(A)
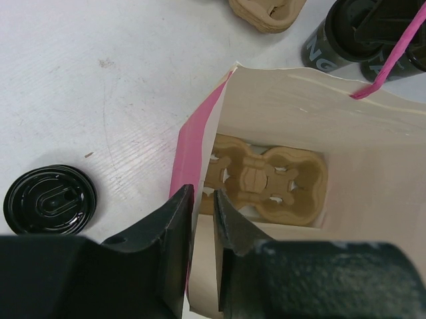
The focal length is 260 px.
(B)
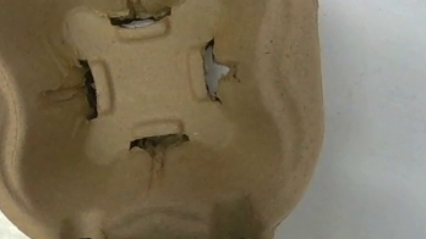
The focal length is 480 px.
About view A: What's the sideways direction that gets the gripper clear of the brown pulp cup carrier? left
